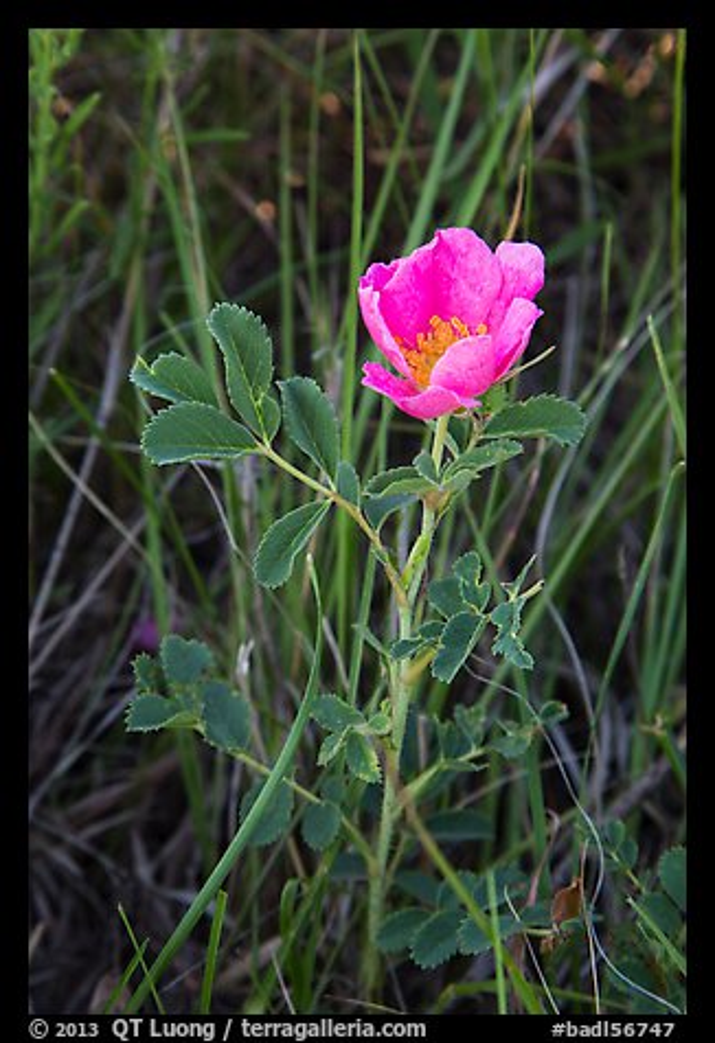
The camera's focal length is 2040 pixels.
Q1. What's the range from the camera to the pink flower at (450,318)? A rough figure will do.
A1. 40 centimeters

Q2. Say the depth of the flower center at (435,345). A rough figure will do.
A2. 40 centimeters

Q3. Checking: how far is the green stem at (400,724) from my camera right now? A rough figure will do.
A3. 41 centimeters

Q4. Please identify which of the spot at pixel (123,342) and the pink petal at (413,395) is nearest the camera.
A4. the pink petal at (413,395)

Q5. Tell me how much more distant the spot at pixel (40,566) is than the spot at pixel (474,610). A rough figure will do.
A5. 14 centimeters

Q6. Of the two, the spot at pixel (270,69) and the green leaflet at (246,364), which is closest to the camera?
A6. the green leaflet at (246,364)

